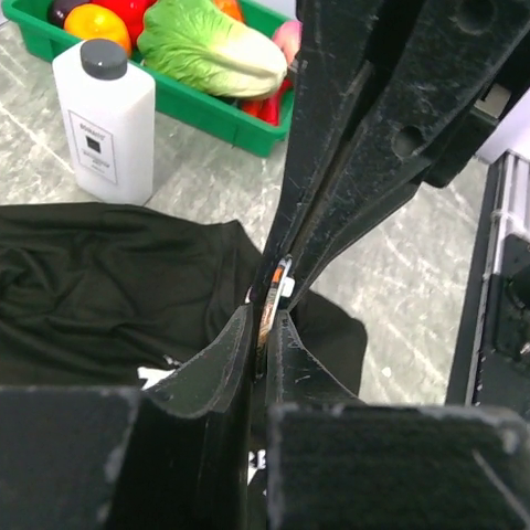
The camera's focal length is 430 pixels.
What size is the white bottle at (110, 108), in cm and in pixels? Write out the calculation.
Real span ≈ 16.4 cm
Edge pixels: (96, 38), (129, 203)
Span in pixels = sqrt((129 - 96)^2 + (203 - 38)^2) = 168 px
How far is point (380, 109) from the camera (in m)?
0.110
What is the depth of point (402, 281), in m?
0.540
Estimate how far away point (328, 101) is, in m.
0.115
